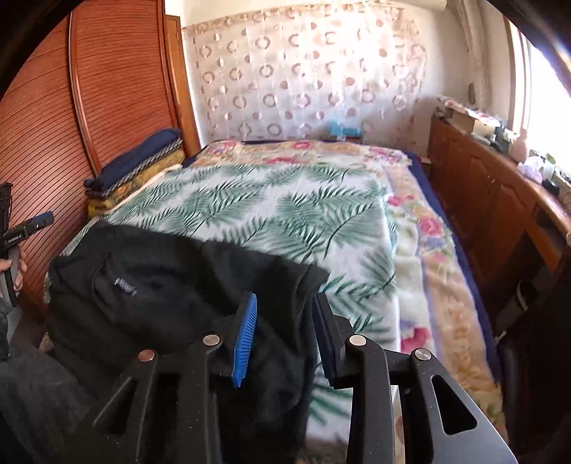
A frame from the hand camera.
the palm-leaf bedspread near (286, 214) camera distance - 32.4 centimeters
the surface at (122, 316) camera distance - 19.1 centimeters
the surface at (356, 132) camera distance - 172.6 centimeters
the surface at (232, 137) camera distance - 212.1 centimeters
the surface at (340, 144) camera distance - 136.0 centimeters
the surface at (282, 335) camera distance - 17.4 centimeters
